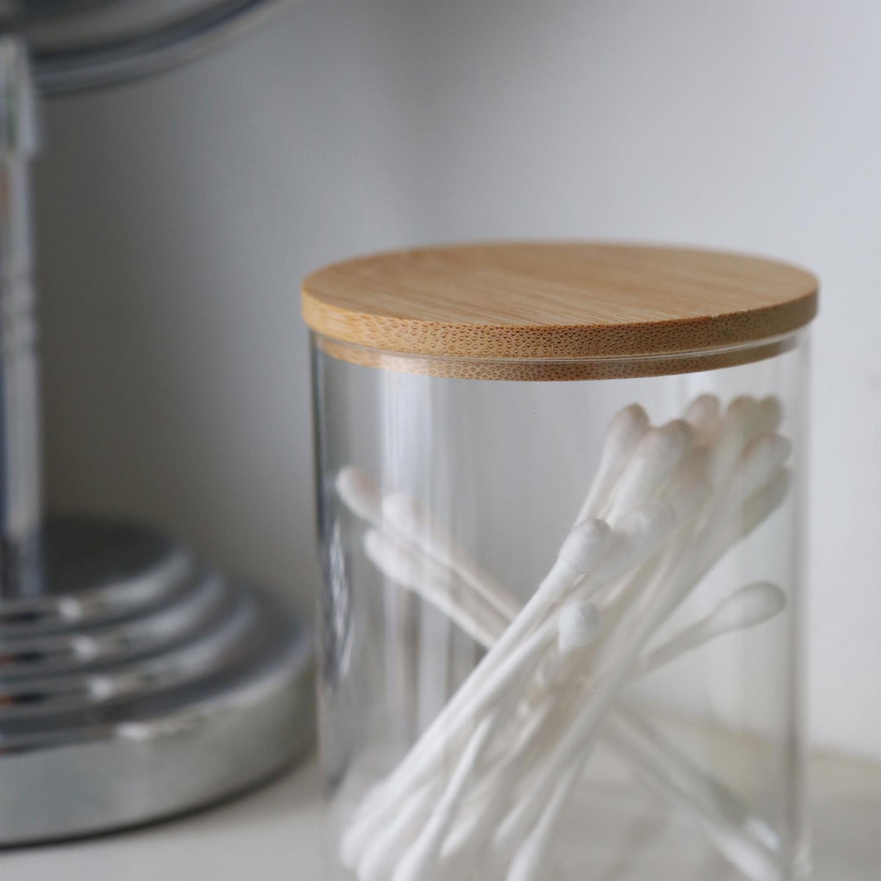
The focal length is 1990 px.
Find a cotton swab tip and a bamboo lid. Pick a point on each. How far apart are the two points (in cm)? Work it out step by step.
Cotton swab tip: at (749, 607), depth ~ 30.1 cm
Bamboo lid: at (556, 309), depth ~ 28.7 cm
Offset in the image plane ~ 5.3 cm
Depth offset = 30.1 - 28.7 = 1.4 cm
Straight-line distance = sqrt(offset in the image plane**2 + depth offset**2) = sqrt(5.3**2 + 1.4**2) = 5.5 cm
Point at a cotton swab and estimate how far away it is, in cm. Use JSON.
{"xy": [718, 624], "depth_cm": 30.2}
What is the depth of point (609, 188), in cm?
37.1
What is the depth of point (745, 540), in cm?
30.3
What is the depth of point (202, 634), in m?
0.371
